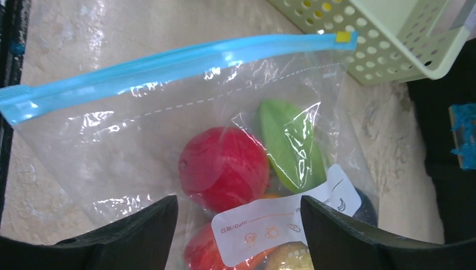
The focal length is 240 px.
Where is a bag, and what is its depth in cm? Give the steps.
Pixel: (154, 123)
Edge pixels: (57, 180), (356, 137)
Apparent size = √((356 - 57)² + (180 - 137)²) = 302 px
Real size ≈ 31.0 cm
Depth = focal length × real size / apparent size = 240 × 31.0 / 302 = 24.6 cm
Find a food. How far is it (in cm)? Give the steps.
Pixel: (223, 163)
Edge pixels: (180, 182), (265, 153)
Apparent size = √((265 - 180)² + (182 - 153)²) = 90 px
Real size ≈ 7.2 cm
Depth = focal length × real size / apparent size = 240 × 7.2 / 90 = 19.2 cm
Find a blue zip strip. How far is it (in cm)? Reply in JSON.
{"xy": [27, 102], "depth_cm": 10.9}
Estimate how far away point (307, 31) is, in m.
0.262
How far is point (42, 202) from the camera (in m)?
0.208
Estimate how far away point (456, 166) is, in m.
0.267
